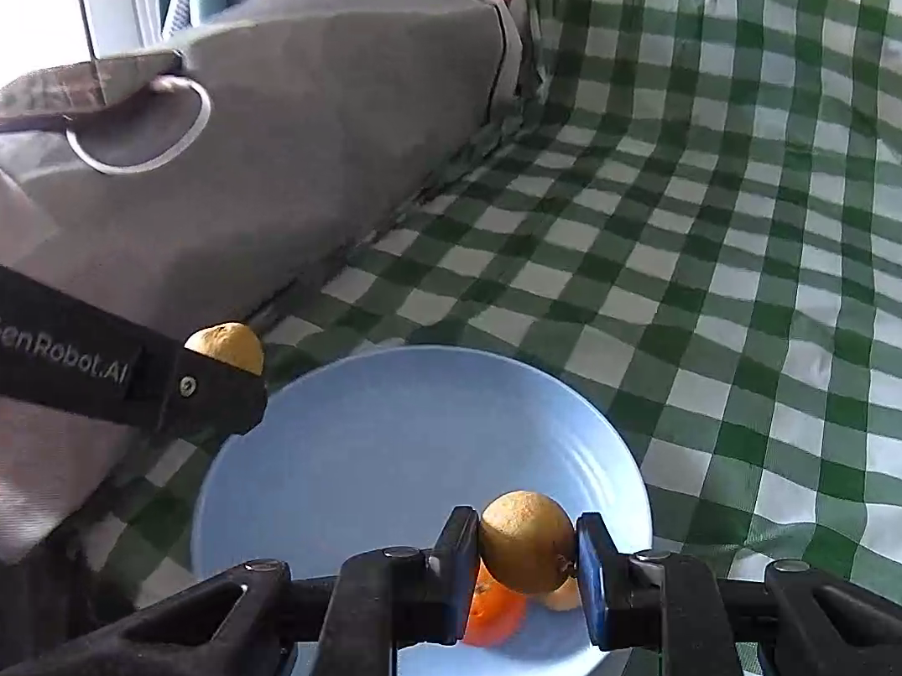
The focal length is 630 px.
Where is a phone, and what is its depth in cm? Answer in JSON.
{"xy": [49, 98], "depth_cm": 25.2}
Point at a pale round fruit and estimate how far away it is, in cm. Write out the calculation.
Position in the image: (524, 526)
Endpoints: (527, 491), (527, 594)
Size in pixels = 594 - 491 = 103 px
Real size ≈ 2.1 cm
Distance = focal length * real size / size in pixels = 630 * 2.1 / 103 = 12.8 cm
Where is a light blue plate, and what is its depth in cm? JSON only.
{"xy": [361, 458], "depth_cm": 29.8}
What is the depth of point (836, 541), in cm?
27.5
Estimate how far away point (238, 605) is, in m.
0.076
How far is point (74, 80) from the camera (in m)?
0.267
